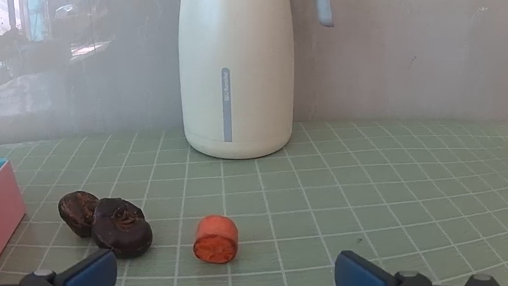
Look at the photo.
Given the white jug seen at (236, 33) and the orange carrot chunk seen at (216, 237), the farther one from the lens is the white jug.
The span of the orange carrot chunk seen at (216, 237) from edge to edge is 2.8 cm.
